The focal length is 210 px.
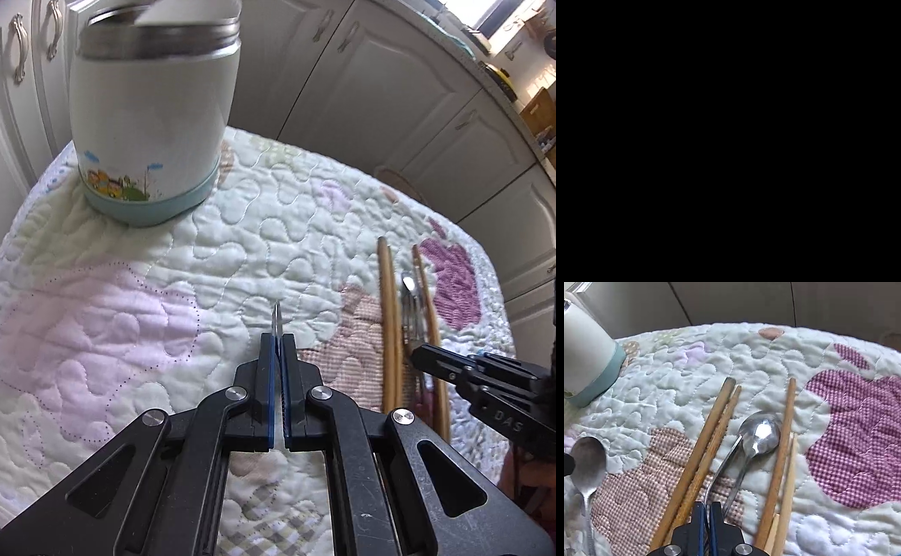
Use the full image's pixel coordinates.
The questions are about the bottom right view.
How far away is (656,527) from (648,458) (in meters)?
0.057

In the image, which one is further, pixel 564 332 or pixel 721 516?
pixel 564 332

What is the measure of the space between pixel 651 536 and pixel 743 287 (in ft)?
2.602

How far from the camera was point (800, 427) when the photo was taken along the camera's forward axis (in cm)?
14.5

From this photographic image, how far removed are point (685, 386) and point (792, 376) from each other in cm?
9.3

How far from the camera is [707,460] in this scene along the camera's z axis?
0.145 m

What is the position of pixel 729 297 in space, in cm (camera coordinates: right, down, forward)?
(0.6, -47.6, 72.3)

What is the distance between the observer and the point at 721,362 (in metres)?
0.193

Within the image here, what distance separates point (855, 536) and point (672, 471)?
0.136 m

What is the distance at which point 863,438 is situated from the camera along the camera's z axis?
0.430 ft

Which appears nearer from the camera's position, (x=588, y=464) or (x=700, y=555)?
(x=700, y=555)

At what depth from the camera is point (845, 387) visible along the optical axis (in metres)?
0.152

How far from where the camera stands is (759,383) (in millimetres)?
172

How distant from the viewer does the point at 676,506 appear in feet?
0.430

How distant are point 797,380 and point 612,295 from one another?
0.621 m

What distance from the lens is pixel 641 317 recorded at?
621mm

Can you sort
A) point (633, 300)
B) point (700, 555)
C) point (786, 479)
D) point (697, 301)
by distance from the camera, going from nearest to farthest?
point (700, 555) → point (786, 479) → point (633, 300) → point (697, 301)

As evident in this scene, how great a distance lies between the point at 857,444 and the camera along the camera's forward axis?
128 millimetres

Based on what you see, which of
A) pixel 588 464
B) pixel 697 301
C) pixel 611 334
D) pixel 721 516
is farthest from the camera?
pixel 697 301

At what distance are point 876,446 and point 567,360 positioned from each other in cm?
30.0

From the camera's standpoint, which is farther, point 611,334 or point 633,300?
point 633,300

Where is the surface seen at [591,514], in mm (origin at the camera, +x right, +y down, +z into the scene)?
(-124, 82, 141)

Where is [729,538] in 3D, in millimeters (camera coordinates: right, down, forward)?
(0, 53, 83)
